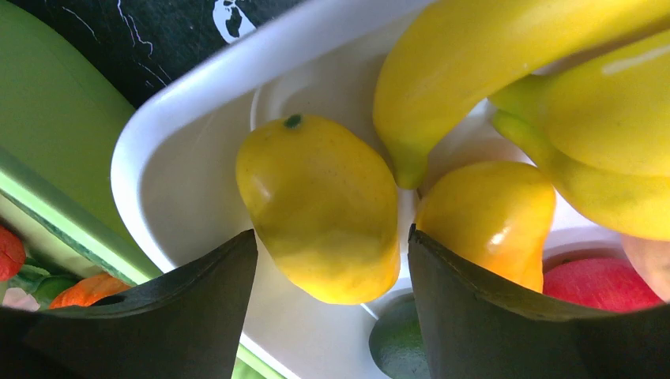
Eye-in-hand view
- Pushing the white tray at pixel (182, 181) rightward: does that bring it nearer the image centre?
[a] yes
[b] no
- a
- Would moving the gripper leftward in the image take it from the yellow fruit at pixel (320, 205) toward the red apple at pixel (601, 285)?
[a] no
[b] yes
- a
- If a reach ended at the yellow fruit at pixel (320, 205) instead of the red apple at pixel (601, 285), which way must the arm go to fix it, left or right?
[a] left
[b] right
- b
